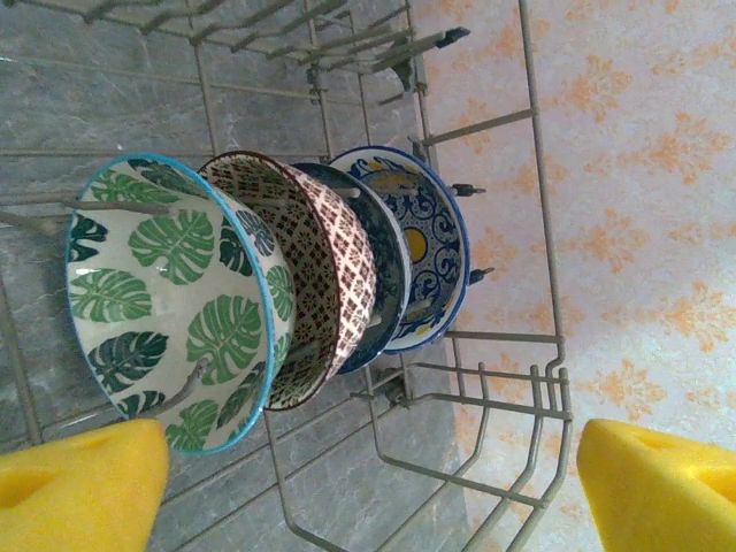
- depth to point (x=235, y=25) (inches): 11.6
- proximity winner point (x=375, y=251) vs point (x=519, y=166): point (x=375, y=251)
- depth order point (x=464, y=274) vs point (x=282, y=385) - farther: point (x=464, y=274)
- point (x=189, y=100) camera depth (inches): 11.0
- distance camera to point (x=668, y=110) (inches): 14.8
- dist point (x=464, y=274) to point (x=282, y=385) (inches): 4.3
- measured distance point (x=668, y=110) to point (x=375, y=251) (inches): 12.6
